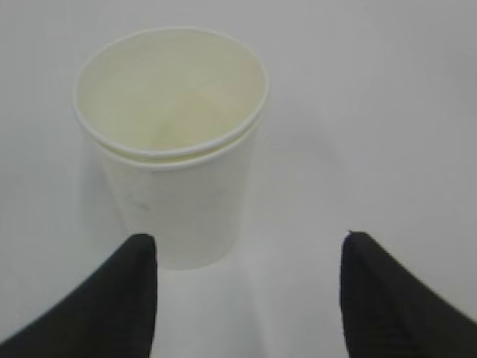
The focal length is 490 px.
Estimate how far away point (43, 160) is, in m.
0.263
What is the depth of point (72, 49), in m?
0.336
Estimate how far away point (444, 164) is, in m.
0.266
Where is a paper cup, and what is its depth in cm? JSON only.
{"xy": [169, 100], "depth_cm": 22.2}
